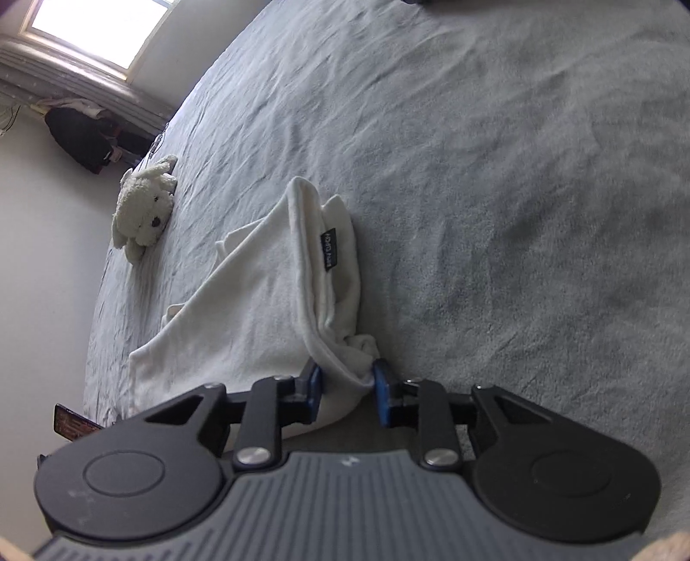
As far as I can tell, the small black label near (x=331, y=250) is fifteen centimetres from the camera.
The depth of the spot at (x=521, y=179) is thirteen centimetres.
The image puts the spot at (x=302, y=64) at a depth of thirty-six centimetres.
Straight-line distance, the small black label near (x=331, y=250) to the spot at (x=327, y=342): five centimetres.
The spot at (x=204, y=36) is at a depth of one hundred sixty-four centimetres.
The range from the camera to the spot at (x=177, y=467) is five centimetres.
